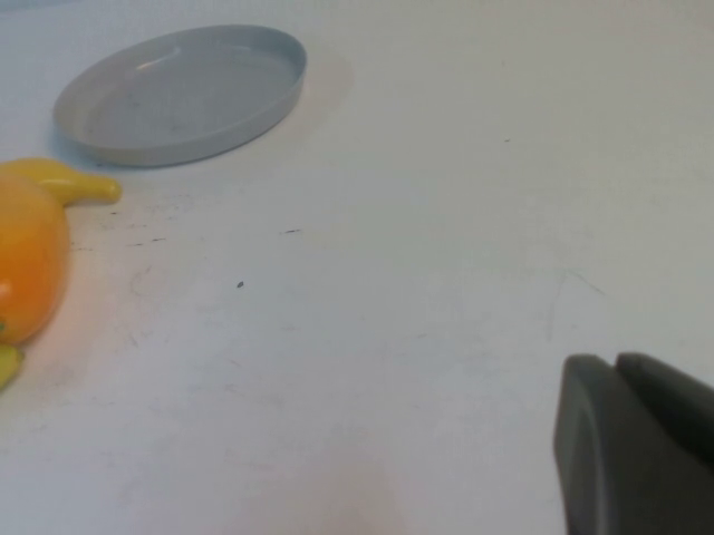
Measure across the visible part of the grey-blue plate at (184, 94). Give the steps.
Real span ~ 17.7 cm
Edges: (55, 127), (306, 69)
Apparent span = sqrt((306 - 55)**2 + (127 - 69)**2) = 258 px
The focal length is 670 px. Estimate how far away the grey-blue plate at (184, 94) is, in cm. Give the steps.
Distance = focal length * real span / apparent span = 670 * 17.7 / 258 = 46.0 cm
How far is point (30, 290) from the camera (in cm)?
29.5
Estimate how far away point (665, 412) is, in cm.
9.4
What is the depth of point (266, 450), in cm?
26.4
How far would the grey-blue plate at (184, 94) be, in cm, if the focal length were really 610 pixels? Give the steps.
Distance = focal length * real span / apparent span = 610 * 17.7 / 258 = 41.8 cm
